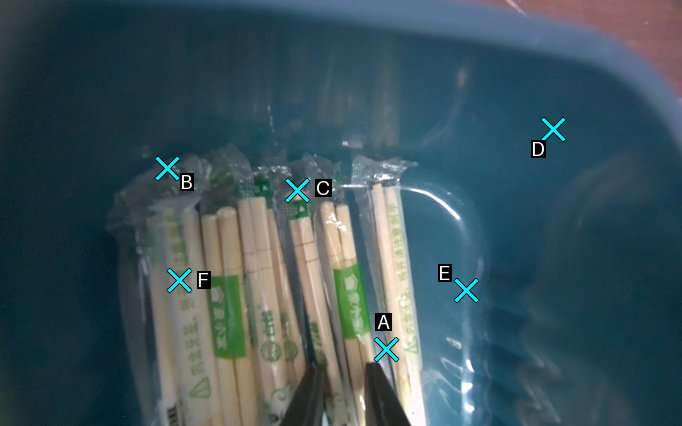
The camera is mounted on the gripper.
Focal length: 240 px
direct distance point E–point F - 115 millimetres
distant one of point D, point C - point C
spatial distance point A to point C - 71 millimetres
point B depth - 83 millimetres
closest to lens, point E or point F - point F
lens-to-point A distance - 100 millimetres
